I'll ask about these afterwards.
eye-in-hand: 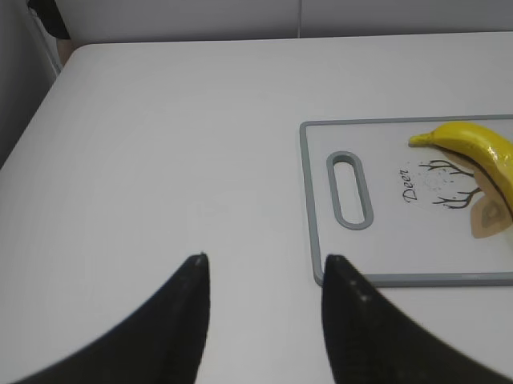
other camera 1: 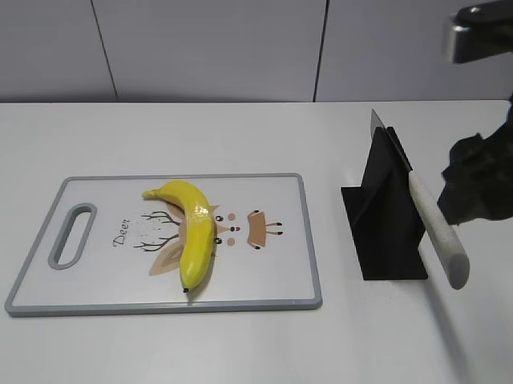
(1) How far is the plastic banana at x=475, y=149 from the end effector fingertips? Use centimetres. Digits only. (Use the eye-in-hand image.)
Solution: 40.0
